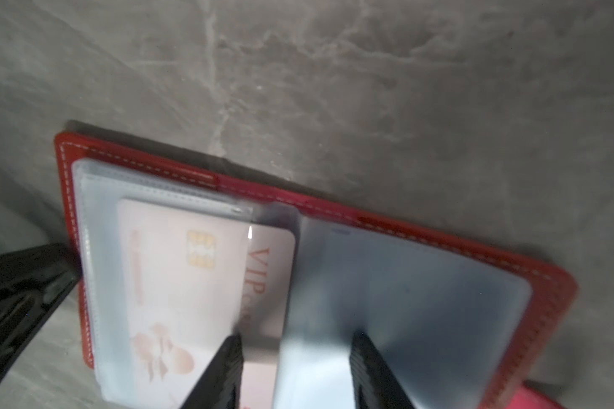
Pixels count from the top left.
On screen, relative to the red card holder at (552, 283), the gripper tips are lower.
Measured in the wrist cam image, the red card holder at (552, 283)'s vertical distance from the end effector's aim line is 0.03 m up.
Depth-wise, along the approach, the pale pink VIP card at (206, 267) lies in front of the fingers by 0.01 m.
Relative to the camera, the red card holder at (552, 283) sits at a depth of 0.08 m.
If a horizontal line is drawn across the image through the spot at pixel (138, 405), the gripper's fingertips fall above it.
